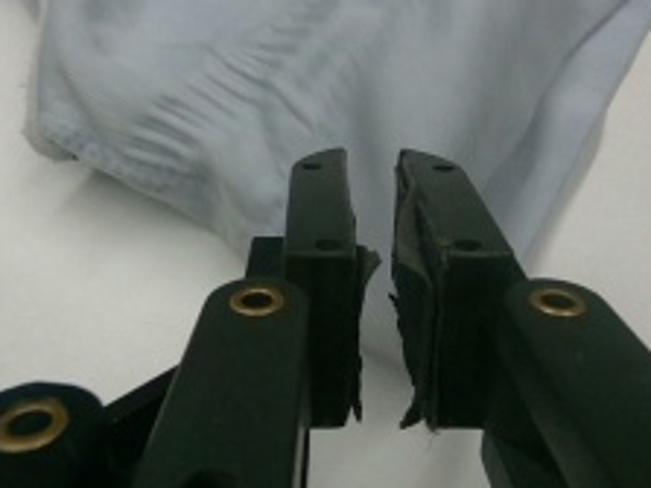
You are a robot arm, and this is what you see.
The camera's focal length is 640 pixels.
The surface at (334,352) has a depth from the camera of 3.4 inches.
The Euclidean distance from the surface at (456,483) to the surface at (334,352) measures 2.7 inches.
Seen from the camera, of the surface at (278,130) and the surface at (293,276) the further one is the surface at (278,130).
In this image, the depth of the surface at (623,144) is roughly 7.1 inches.
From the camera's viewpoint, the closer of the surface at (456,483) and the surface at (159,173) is the surface at (456,483).
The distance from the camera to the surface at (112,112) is 6.2 inches.
